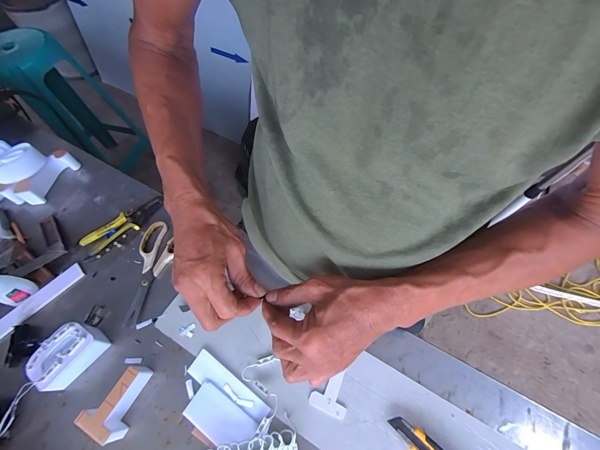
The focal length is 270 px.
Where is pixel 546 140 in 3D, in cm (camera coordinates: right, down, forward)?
(16.0, -5.5, 17.8)

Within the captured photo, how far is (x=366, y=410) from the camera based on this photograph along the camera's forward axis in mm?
380

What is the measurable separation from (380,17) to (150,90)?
0.273 m

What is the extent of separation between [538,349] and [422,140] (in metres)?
1.356

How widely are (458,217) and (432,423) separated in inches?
11.75

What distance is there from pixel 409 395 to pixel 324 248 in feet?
0.926

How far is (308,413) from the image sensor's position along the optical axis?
382 mm

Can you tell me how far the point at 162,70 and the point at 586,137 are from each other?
1.277ft

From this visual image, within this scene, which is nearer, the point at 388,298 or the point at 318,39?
the point at 318,39

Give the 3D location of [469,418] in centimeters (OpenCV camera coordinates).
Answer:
(23.2, 26.4, 37.5)

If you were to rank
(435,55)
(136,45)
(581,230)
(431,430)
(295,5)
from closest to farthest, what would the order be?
1. (435,55)
2. (295,5)
3. (581,230)
4. (136,45)
5. (431,430)

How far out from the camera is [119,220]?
0.538m

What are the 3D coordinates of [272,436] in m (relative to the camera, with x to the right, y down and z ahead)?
(-0.036, 0.277, 0.359)

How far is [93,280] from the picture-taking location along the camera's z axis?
0.489 metres

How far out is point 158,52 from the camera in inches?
12.83

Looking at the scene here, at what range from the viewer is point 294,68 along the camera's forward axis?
0.660 ft

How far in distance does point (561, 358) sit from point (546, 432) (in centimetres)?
100.3

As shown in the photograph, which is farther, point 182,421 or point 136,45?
point 182,421

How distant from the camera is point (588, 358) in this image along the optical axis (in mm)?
1069

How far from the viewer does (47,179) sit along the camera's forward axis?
1.920 ft

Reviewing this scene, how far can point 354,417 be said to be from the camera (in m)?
0.376

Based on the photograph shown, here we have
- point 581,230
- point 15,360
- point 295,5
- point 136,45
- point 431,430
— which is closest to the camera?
point 295,5

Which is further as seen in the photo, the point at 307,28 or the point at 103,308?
the point at 103,308
